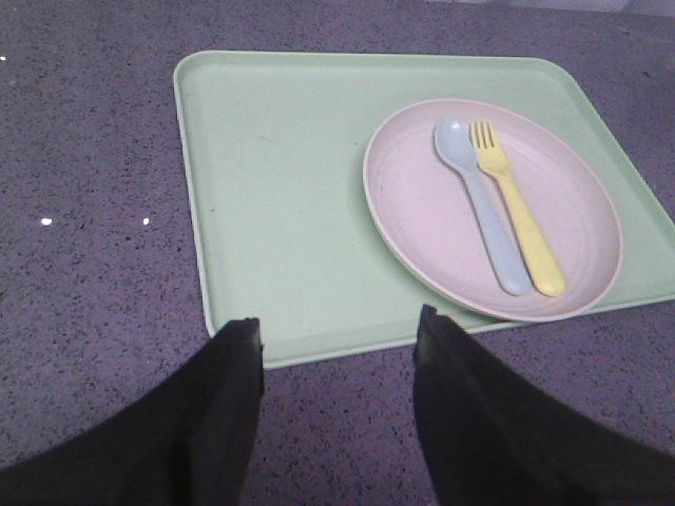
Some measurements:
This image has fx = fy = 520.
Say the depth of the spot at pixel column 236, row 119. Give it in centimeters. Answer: 40 centimeters
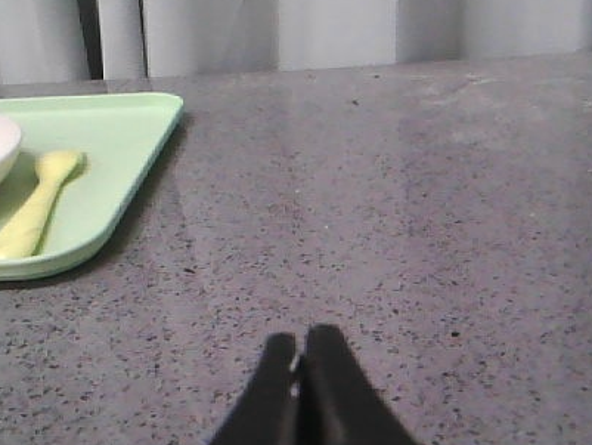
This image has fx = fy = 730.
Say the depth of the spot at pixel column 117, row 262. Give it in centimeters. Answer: 35 centimeters
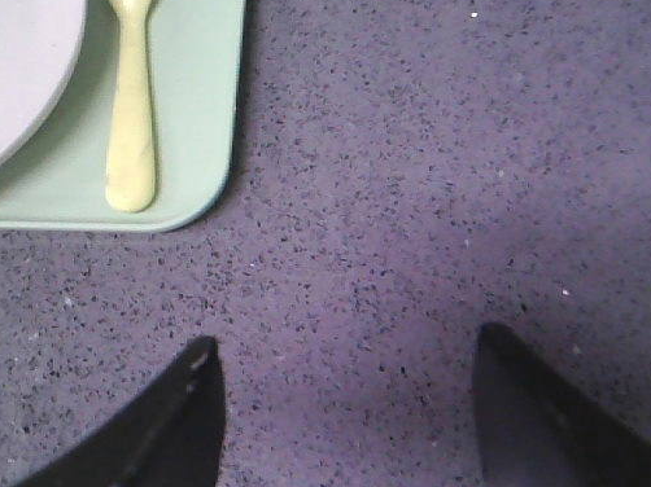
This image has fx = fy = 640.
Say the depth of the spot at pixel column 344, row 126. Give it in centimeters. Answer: 30 centimeters
